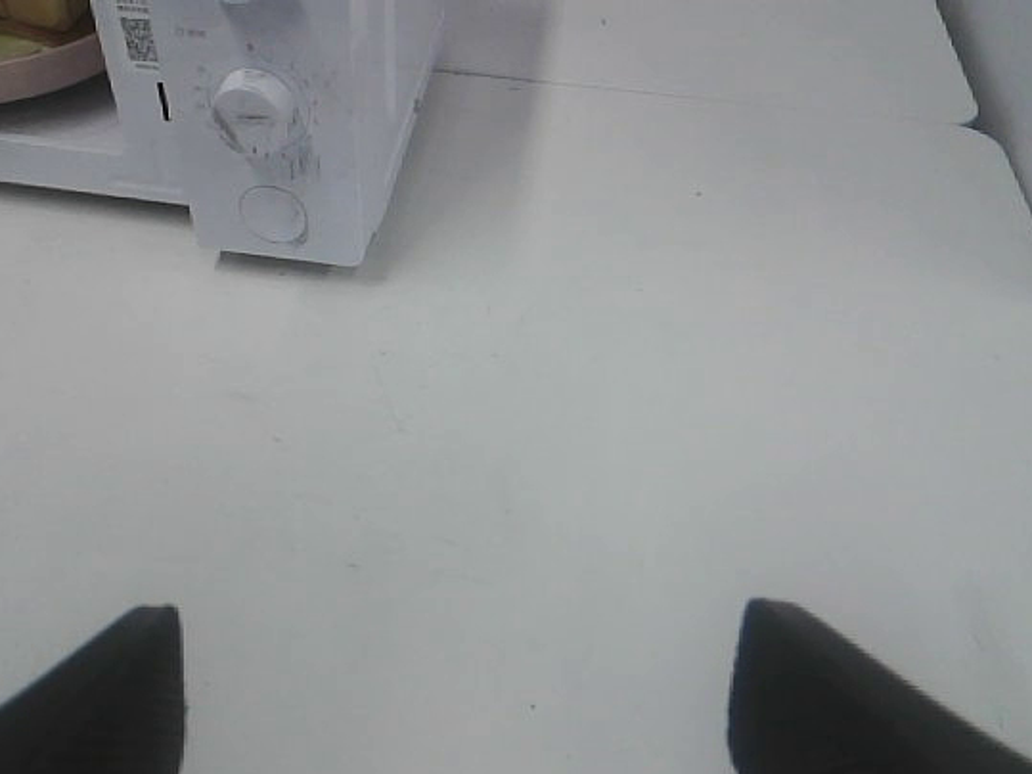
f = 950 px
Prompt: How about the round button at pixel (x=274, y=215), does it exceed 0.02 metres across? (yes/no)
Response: yes

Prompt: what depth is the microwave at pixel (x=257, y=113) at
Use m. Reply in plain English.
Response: The microwave at pixel (x=257, y=113) sits about 0.439 metres away.

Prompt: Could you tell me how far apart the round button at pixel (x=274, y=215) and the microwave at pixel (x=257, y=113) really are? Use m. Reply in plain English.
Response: 0.070 metres

